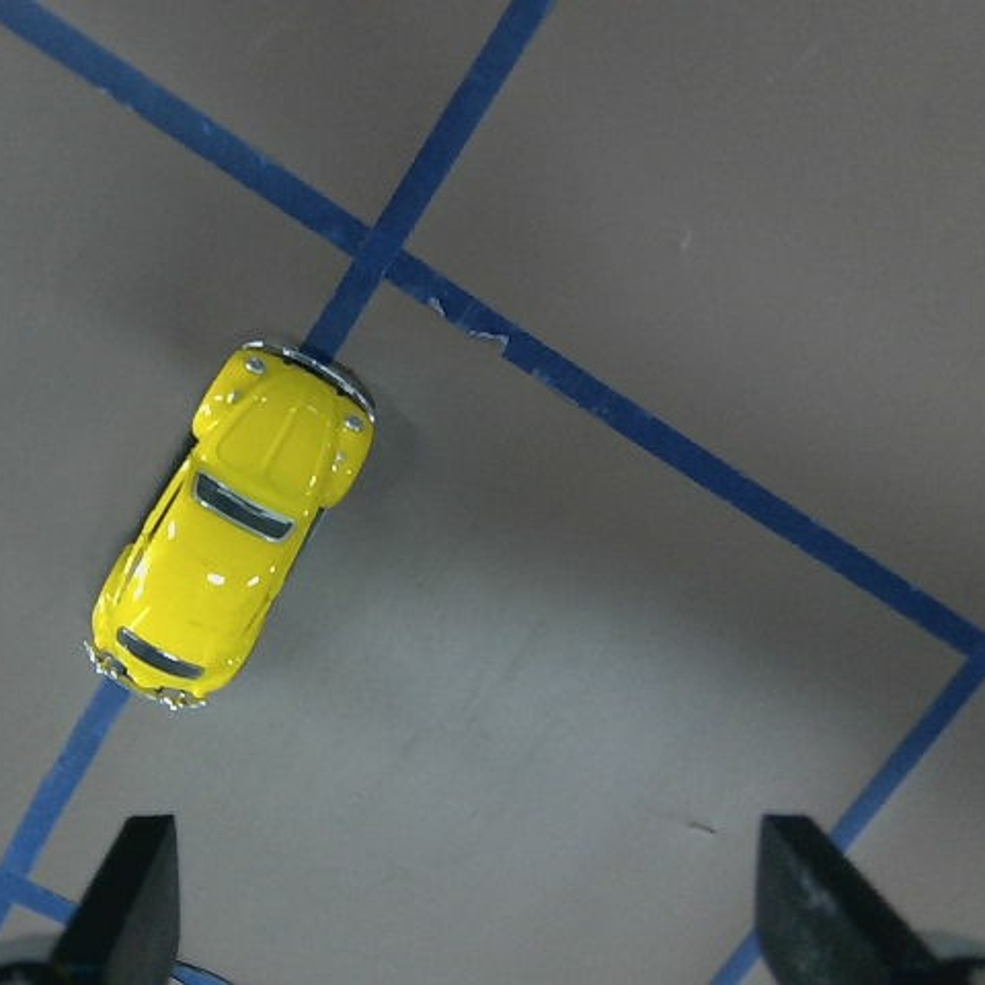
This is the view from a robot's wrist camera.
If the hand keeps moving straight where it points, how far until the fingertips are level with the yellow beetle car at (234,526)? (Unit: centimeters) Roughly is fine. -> 10 cm
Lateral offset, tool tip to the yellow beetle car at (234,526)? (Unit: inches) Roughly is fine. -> left by 2 in
